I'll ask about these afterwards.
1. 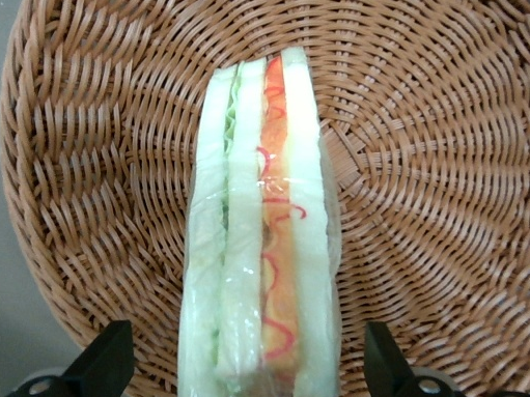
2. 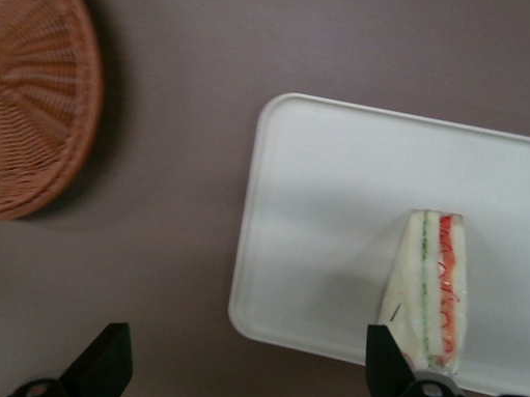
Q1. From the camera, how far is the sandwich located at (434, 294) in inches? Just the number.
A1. 13.4

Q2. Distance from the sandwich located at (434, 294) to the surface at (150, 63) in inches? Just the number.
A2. 13.5

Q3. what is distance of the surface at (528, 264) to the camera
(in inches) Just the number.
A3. 15.0

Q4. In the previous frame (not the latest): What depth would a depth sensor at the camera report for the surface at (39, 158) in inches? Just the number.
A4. 7.5

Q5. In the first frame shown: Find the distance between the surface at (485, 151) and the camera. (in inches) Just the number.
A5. 7.9

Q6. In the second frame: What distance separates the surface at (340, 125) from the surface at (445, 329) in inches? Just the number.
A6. 8.0

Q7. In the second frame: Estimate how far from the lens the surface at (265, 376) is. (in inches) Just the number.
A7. 18.1

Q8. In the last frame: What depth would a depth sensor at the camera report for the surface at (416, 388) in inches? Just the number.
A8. 4.0

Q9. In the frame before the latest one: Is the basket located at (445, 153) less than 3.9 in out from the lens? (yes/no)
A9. no

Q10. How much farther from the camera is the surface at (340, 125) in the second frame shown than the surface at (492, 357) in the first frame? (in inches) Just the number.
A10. 7.5

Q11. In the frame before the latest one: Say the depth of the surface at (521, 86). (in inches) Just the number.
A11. 7.7

